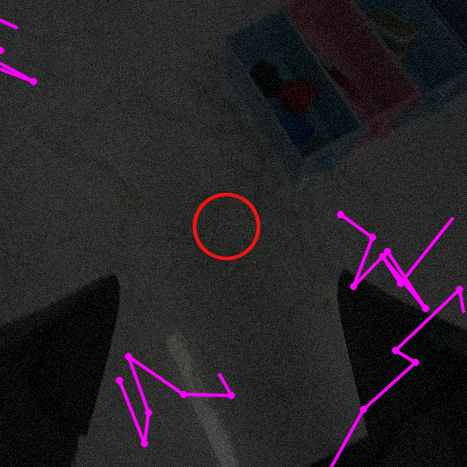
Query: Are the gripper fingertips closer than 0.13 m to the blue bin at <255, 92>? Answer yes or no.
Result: No.
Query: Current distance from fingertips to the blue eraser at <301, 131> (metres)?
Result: Approx. 0.329 m.
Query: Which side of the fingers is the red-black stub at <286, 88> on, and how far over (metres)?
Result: Right: 0.065 m.
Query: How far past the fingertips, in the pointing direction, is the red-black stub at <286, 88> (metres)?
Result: Approx. 0.321 m.
